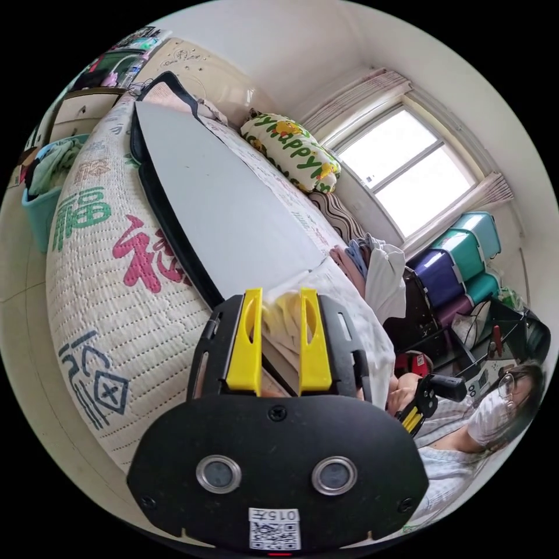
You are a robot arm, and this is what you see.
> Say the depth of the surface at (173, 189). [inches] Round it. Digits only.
8
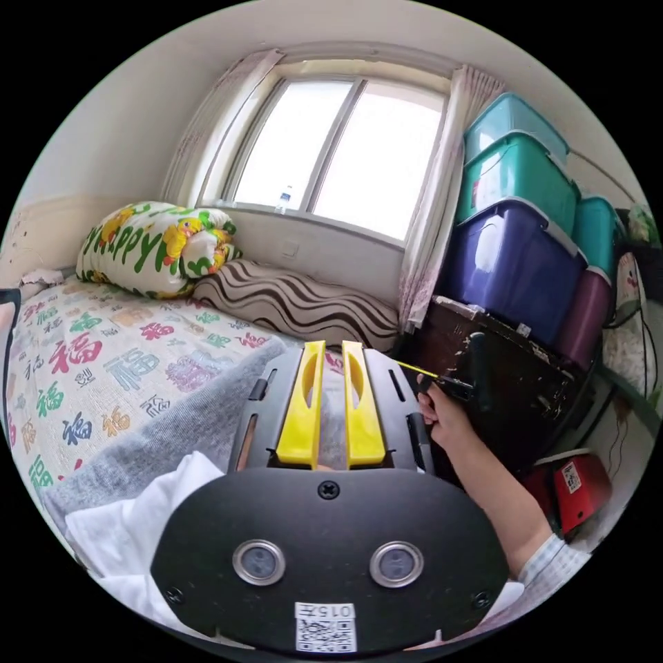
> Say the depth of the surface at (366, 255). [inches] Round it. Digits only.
43
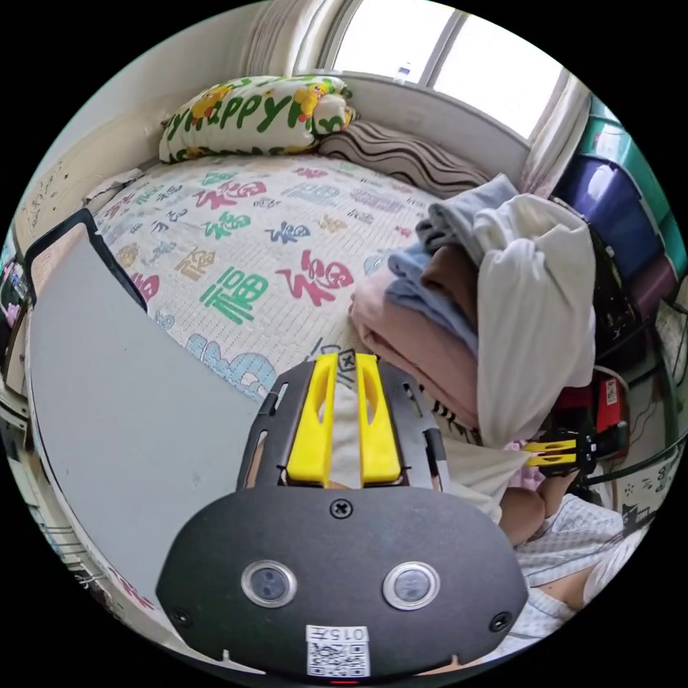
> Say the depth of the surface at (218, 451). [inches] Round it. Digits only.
8
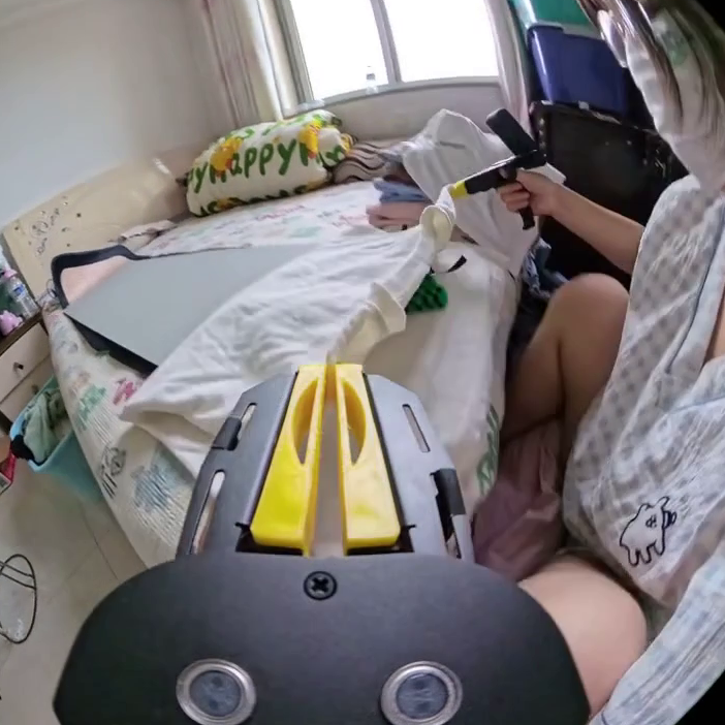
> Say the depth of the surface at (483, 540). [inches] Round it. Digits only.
17
